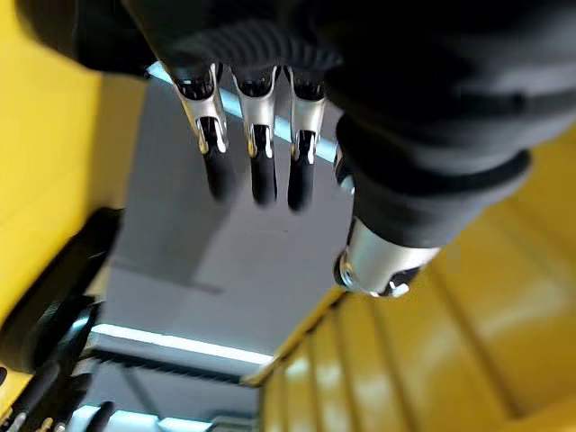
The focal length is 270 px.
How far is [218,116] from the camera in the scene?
14.3 centimetres

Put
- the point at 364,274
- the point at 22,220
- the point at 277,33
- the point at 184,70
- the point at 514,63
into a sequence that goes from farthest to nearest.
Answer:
the point at 22,220, the point at 364,274, the point at 184,70, the point at 277,33, the point at 514,63

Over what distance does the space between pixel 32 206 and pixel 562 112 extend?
36.7 centimetres

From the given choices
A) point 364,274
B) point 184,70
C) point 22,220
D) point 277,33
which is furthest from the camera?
point 22,220

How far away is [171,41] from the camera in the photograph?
7.5 cm

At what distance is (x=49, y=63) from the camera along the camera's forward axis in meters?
0.209

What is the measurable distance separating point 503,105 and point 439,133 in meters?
0.010

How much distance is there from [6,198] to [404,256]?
0.987 ft

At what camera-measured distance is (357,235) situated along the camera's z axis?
0.365ft

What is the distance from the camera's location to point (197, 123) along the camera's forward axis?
0.145 metres

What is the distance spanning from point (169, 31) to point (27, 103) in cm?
21.7

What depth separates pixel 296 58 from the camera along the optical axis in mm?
69

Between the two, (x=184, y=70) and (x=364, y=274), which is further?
(x=364, y=274)

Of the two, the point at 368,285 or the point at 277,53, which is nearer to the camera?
the point at 277,53

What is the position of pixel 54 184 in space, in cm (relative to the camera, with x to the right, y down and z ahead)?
(-25.1, -4.0, 28.1)

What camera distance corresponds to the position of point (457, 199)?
6.3 centimetres

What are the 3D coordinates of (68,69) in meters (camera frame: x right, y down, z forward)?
(-0.196, -0.132, 0.233)

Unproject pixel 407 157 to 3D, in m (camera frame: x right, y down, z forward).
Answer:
(0.025, -0.014, 0.060)

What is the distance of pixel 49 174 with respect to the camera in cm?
26.3

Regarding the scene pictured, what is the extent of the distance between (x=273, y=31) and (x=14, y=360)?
453mm

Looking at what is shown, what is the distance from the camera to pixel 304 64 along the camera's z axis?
0.230 feet

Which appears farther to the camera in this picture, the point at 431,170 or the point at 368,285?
the point at 368,285
